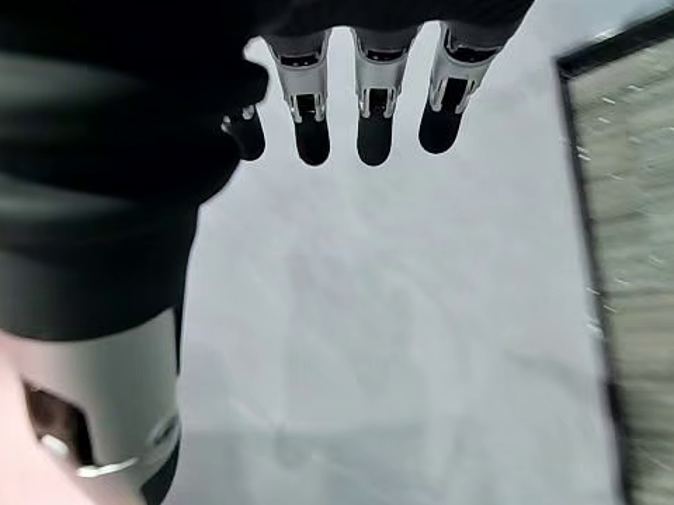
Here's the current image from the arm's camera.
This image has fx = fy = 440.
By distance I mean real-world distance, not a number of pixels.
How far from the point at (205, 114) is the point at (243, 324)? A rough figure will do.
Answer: 20 cm.
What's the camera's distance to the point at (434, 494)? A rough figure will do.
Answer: 34 cm.
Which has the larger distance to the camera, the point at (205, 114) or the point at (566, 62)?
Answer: The point at (566, 62).
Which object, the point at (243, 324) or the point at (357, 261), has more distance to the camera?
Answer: The point at (357, 261).
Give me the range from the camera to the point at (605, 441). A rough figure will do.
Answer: 60 cm.
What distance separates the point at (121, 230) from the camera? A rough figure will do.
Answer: 6 cm.
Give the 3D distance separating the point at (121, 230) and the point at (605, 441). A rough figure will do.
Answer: 71 cm.
